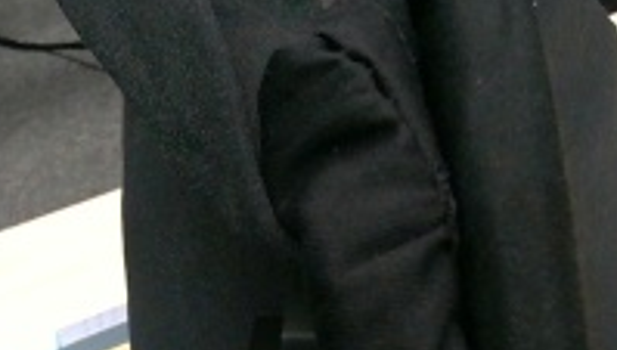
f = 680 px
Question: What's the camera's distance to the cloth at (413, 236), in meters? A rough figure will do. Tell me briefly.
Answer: The depth of the cloth at (413, 236) is 0.08 m.

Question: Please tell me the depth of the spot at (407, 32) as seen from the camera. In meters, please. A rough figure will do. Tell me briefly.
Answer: The z-distance from the camera to the spot at (407, 32) is 0.09 m.

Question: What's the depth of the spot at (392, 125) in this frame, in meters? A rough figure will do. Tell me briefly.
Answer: The spot at (392, 125) lies at roughly 0.08 m from the camera.

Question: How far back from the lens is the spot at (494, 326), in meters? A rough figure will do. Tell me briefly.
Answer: Along the camera's viewing axis, the spot at (494, 326) is 0.07 m out.

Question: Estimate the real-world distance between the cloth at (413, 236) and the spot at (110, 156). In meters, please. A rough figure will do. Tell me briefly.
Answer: The cloth at (413, 236) and the spot at (110, 156) are 1.39 m apart.

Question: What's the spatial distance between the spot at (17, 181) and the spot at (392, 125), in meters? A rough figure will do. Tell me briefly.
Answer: Measured in 3D, the distance from the spot at (17, 181) to the spot at (392, 125) is 1.43 m.

